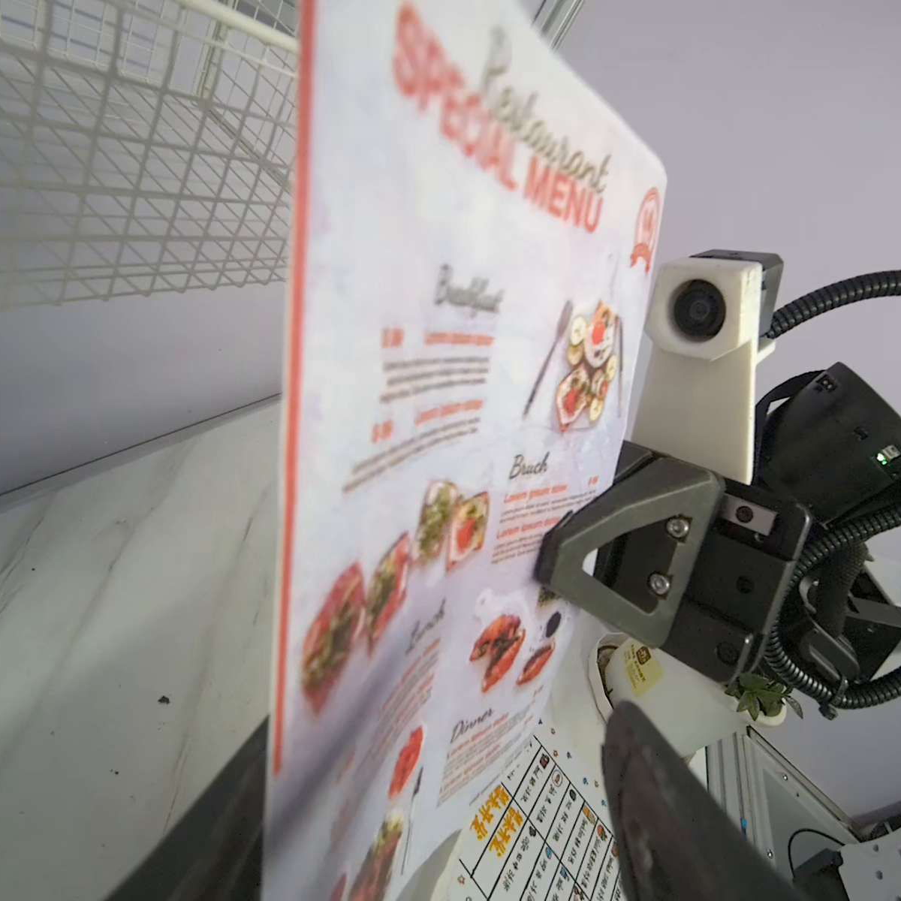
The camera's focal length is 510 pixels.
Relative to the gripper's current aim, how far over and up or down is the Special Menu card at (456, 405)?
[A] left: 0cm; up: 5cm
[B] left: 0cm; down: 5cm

[A] left: 0cm; up: 5cm

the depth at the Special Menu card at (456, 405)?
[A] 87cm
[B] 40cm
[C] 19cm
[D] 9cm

[D] 9cm

